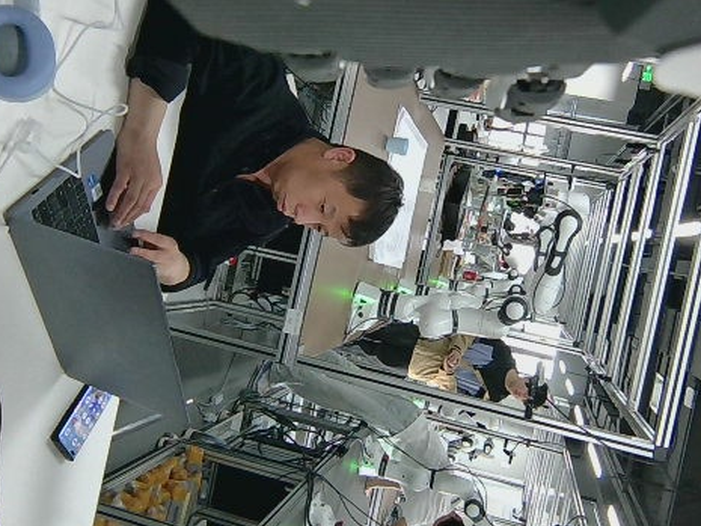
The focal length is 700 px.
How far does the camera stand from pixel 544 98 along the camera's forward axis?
7.78 inches

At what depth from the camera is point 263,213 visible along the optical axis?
4.040 feet

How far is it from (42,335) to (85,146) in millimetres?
268

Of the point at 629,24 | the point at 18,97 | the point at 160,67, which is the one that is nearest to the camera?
the point at 629,24

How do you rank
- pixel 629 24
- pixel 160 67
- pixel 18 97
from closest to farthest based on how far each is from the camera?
pixel 629 24 → pixel 18 97 → pixel 160 67

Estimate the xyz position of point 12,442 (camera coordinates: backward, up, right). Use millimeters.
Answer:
(-997, -246, -463)

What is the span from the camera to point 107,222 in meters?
1.033

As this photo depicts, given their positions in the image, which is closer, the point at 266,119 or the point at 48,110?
the point at 48,110

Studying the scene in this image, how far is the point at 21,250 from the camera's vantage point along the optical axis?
932mm

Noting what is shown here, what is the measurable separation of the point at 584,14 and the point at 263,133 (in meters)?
1.146

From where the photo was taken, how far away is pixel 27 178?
0.913 m

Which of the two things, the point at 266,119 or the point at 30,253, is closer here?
the point at 30,253

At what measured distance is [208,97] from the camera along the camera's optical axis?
3.810ft

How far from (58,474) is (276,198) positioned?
544 millimetres

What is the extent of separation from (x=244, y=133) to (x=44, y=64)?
16.37 inches

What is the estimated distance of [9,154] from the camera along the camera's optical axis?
88.0 cm

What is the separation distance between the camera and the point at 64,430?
106.2 centimetres

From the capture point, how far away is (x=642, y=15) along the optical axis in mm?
82

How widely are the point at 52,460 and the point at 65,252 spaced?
353 millimetres

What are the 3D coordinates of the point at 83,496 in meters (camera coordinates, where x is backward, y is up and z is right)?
(-1.152, -0.372, -0.423)

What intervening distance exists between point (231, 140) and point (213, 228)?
6.00 inches

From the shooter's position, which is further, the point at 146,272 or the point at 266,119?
the point at 266,119

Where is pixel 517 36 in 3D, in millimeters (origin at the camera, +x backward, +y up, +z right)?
(-100, 33, 25)
